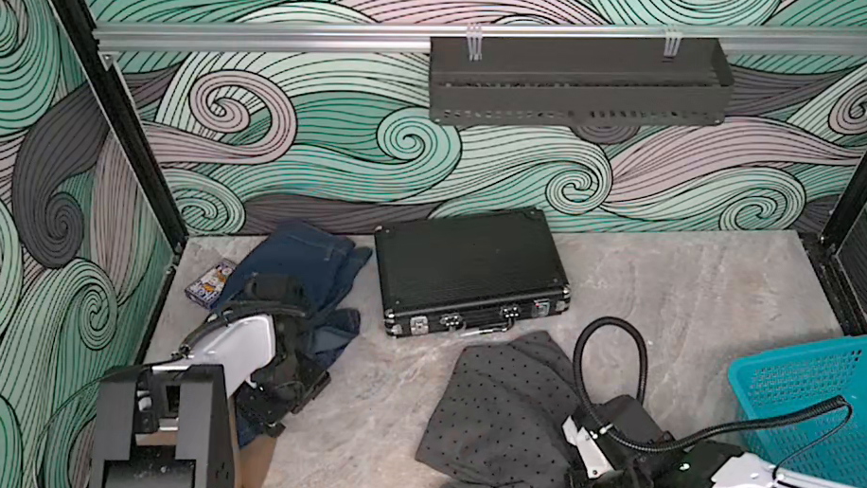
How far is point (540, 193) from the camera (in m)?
1.220
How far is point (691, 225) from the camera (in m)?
1.267
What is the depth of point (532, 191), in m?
1.217
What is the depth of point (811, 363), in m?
0.963
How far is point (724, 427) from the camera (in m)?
0.685
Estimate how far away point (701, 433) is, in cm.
69.3
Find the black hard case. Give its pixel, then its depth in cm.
(466, 269), 112.9 cm
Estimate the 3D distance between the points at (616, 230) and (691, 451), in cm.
66.1
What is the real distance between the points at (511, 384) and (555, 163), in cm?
40.9
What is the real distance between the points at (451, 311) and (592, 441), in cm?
39.5
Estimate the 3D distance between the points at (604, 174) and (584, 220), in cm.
9.5
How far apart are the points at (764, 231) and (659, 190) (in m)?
0.220
